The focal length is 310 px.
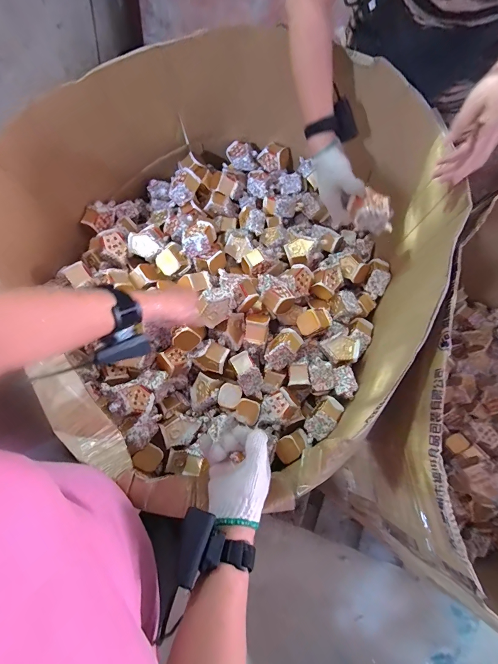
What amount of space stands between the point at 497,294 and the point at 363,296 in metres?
0.720

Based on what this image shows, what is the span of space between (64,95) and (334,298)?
2.258ft

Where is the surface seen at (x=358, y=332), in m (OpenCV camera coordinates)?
(0.251, 0.001, 0.700)

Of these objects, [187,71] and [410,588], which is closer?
[187,71]

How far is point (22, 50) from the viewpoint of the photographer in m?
1.145

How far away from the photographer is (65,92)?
593 mm

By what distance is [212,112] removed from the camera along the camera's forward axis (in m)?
0.797

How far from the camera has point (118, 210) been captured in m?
0.789

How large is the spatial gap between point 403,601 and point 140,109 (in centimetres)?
173.0

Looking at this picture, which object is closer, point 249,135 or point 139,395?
point 139,395

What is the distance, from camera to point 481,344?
1.027m

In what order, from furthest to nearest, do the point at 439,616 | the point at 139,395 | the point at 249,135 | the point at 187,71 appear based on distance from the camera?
the point at 439,616 → the point at 249,135 → the point at 187,71 → the point at 139,395

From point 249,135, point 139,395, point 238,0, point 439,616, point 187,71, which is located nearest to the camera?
point 139,395

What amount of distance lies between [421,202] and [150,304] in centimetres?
58.9

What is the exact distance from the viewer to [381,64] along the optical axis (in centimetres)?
60.2

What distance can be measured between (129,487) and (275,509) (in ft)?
0.671

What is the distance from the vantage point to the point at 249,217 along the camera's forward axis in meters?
0.803

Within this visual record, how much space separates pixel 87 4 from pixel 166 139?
116.5cm

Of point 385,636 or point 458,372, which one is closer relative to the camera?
point 458,372

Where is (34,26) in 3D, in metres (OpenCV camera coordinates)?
(-0.811, -1.158, 1.161)

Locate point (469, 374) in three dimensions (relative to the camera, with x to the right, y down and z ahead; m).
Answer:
(0.699, 0.135, 0.973)

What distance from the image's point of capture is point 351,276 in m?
0.744

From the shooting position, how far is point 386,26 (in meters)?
0.689
